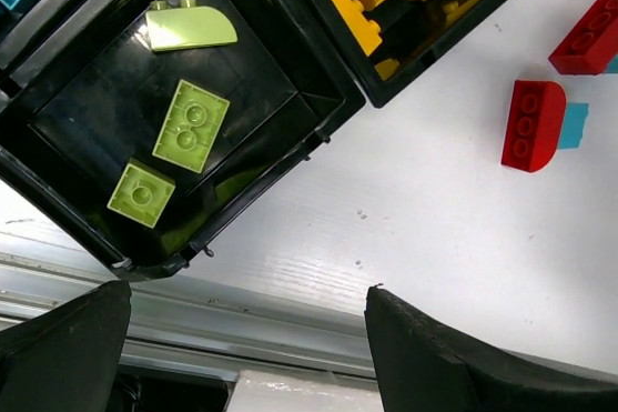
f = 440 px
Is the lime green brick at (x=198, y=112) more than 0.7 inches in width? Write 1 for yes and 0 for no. 1
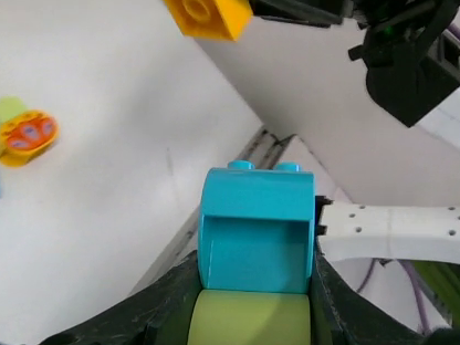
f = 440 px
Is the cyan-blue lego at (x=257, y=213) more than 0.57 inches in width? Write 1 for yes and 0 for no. 1
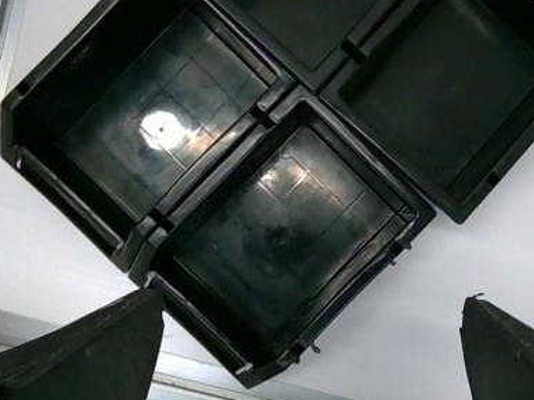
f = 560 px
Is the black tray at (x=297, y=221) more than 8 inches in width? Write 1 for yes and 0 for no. 0
